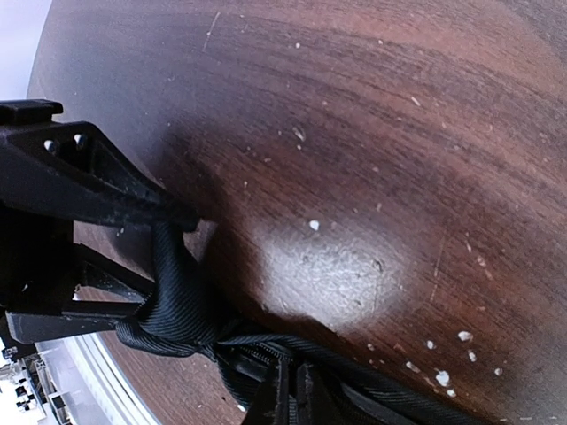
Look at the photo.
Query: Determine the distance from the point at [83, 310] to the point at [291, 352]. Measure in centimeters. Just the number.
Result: 8.3
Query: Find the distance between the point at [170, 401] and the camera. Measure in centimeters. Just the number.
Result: 15.3
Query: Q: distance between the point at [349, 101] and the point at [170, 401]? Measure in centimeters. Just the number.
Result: 19.1
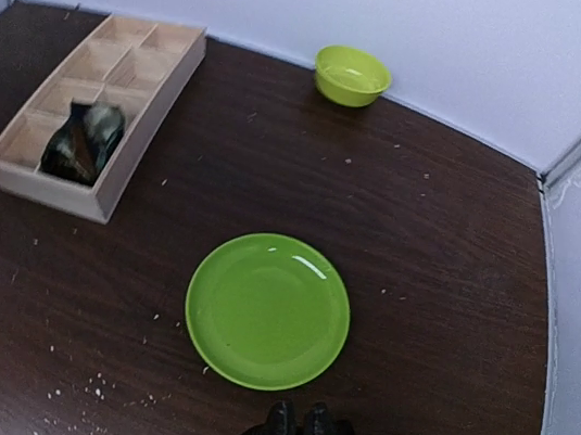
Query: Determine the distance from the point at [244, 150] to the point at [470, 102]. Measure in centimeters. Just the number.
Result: 37.2
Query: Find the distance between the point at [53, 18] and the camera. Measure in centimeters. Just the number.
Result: 52.7
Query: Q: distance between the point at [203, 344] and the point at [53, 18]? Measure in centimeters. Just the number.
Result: 65.3
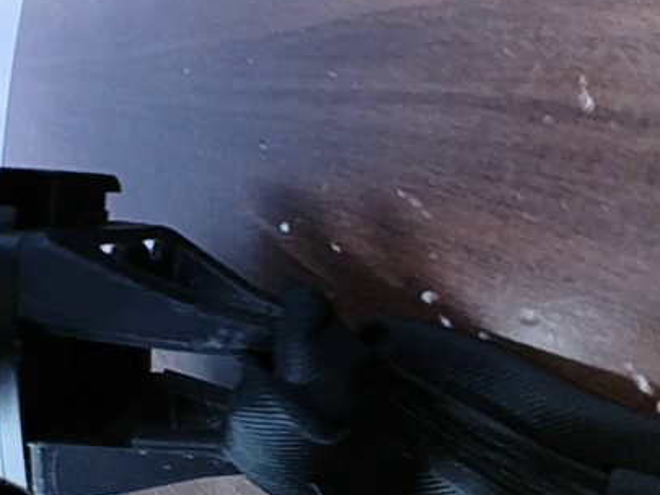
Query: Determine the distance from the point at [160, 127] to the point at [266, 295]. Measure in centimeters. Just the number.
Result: 11.4
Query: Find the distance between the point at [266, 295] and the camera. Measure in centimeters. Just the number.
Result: 14.8
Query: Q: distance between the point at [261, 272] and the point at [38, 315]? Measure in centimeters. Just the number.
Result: 7.2
